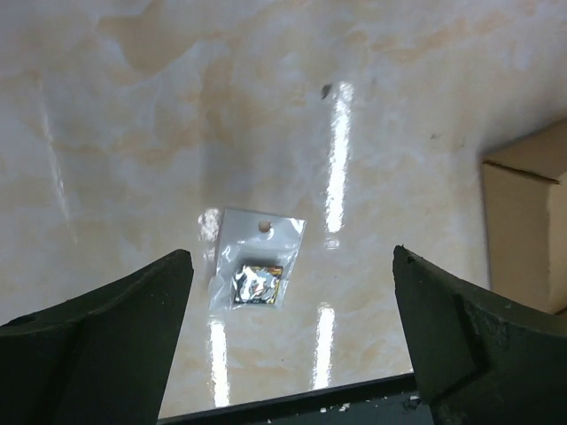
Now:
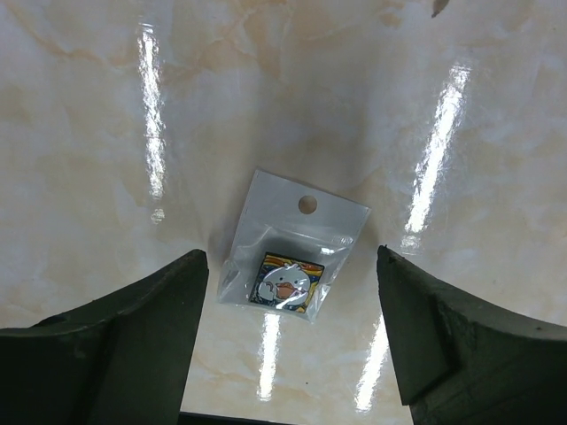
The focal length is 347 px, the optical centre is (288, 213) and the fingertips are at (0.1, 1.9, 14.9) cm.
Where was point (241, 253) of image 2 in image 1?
[224, 269]
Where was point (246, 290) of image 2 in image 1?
[231, 295]
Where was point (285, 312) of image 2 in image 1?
[260, 305]
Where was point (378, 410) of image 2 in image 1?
[337, 367]
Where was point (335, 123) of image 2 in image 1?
[274, 169]
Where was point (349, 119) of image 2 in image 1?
[283, 165]
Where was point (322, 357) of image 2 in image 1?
[290, 336]
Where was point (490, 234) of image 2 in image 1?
[383, 222]
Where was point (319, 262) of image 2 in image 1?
[278, 264]
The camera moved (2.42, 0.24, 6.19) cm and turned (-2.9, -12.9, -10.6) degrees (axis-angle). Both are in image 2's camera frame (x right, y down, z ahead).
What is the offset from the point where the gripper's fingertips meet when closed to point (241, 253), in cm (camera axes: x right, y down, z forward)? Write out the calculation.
Same point in image 1: (224, 269)
Lens distortion: small
With the camera's turn undone = (224, 269) rotated by (2.9, 12.9, 10.6) degrees = (295, 245)
Shift in x = 295 - 241 = 54 px
Pixels from centre = 295 - 288 = 7 px
Depth = (focal length × move right - pixels from centre × move ahead) / shift = (347 × 2.42 - 7 × 6.19) / 54 = (839.74 - 43.33) / 54 = 796.41 / 54 = 14.7 cm
Right of the camera = (x - centre x) × depth / focal length = (241 - 288) × 14.7 / 347 = -2.0 cm
Down from the camera = (y - centre y) × depth / focal length = (253 - 213) × 14.7 / 347 = 1.7 cm
From the fingertips = (right, down, depth) - fingertips = (-2.0, 1.7, 14.7) - (0.1, 1.9, 14.9) = (-2.1, -0.2, -0.2) cm
Would closing now pinch that exact spot? maybe
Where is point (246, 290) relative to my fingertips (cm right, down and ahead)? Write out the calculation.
Same point in image 1: (231, 295)
Lens distortion: small
With the camera's turn undone = (231, 295) rotated by (2.9, 12.9, 10.6) degrees = (297, 271)
Shift in x = 297 - 246 = 51 px
Pixels from centre = 297 - 288 = 9 px
Depth = (focal length × move right - pixels from centre × move ahead) / shift = (347 × 2.42 - 9 × 6.19) / 51 = (839.74 - 55.71) / 51 = 784.03 / 51 = 15.4 cm
Right of the camera = (x - centre x) × depth / focal length = (246 - 288) × 15.4 / 347 = -1.9 cm
Down from the camera = (y - centre y) × depth / focal length = (290 - 213) × 15.4 / 347 = 3.4 cm
From the fingertips = (right, down, depth) - fingertips = (-1.9, 3.4, 15.4) - (0.1, 1.9, 14.9) = (-2.0, 1.5, 0.5) cm
Would closing now pinch that exact spot? maybe
